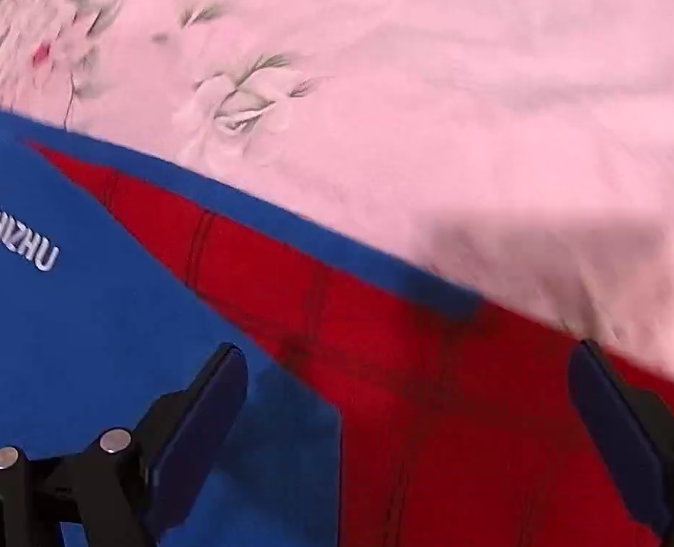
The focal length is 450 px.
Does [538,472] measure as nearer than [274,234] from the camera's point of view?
Yes

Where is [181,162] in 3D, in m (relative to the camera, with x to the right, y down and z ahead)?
(-0.065, -0.044, 0.174)

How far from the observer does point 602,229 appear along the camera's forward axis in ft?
0.473

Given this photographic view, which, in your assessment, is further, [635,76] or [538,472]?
[635,76]

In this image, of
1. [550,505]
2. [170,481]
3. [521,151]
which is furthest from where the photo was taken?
[521,151]

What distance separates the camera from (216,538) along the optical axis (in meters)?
0.123

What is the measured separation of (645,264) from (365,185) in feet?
0.361

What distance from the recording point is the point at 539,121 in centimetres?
16.2

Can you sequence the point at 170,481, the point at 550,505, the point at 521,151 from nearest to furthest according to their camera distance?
the point at 170,481 < the point at 550,505 < the point at 521,151

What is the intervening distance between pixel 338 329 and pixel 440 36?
142 millimetres

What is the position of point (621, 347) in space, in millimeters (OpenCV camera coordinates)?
(101, 30, 137)

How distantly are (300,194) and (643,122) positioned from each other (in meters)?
0.153

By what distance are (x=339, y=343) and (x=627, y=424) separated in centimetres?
9.2

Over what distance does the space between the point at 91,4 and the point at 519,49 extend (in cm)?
25.4

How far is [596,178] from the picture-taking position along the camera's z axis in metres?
0.149

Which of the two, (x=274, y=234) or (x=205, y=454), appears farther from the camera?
(x=274, y=234)

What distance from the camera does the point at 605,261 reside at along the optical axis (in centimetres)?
14.2

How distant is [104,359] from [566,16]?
263 mm

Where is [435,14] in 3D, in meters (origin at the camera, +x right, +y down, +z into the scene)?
(0.045, -0.126, 0.189)

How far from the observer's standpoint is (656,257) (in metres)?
0.136

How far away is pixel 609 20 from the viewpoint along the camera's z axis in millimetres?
182

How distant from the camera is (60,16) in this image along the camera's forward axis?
0.212m

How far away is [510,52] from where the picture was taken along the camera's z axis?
0.179 metres
